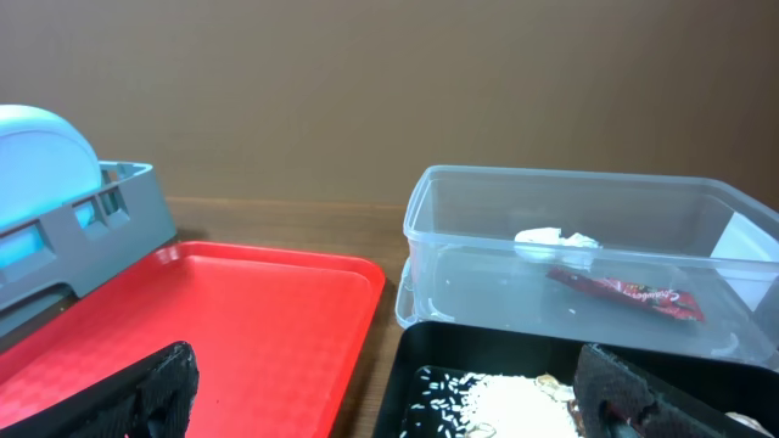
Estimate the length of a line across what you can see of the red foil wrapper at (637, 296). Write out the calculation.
Actual size ≈ 11.2 cm
Endpoints: (557, 280), (699, 309)
Size in pixels = √((699 − 557)² + (309 − 280)²) = 145 px
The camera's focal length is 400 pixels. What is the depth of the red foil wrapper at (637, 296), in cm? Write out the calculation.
Depth = focal length × actual size ÷ size in pixels = 400 × 11.2 ÷ 145 = 30.9 cm
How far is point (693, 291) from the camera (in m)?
0.301
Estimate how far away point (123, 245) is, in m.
0.476
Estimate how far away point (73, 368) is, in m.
0.335
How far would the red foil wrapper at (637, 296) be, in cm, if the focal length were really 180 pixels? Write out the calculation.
Depth = focal length × actual size ÷ size in pixels = 180 × 11.2 ÷ 145 = 13.9 cm
